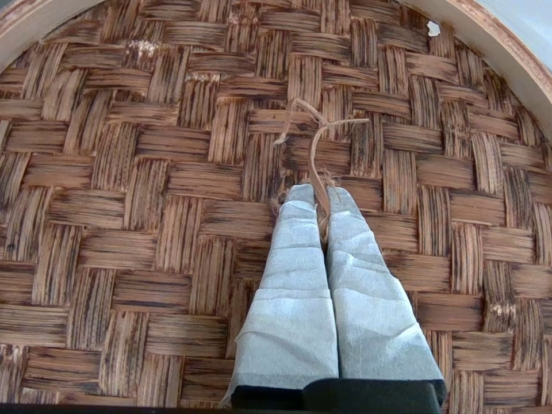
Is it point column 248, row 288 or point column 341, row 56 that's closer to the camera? Point column 248, row 288 is closer to the camera.
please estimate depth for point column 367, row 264 Roughly 9.8 centimeters.
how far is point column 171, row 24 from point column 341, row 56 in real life About 7.1 centimeters.
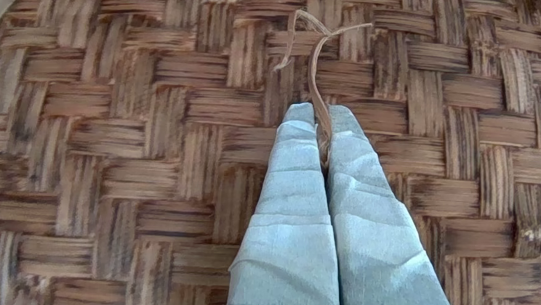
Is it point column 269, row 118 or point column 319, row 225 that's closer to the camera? Point column 319, row 225 is closer to the camera.
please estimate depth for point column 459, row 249 Roughly 13.7 centimeters.
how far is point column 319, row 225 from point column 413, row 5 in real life About 11.1 centimeters.
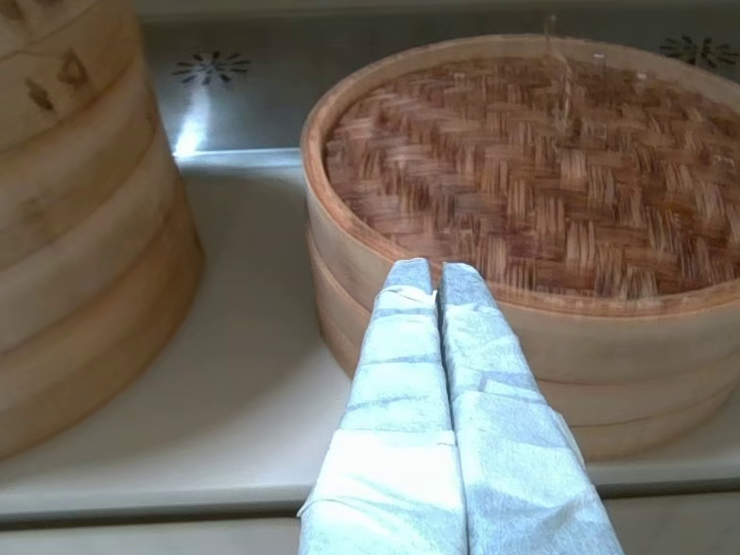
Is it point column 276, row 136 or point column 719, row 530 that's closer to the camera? Point column 719, row 530 is closer to the camera.
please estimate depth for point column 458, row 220 Roughly 28.9 centimeters.
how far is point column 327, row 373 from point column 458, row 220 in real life About 12.6 centimeters.
